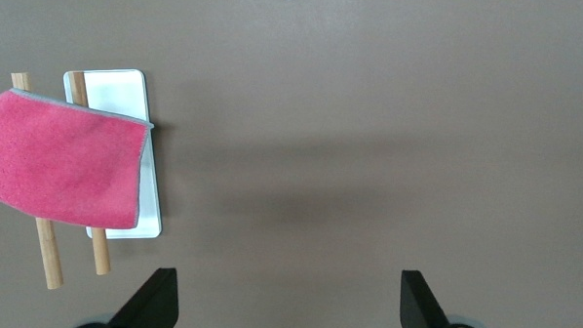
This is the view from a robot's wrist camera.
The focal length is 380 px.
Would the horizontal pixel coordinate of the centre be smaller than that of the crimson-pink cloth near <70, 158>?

No.

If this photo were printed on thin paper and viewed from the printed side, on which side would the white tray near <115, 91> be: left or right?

Left.

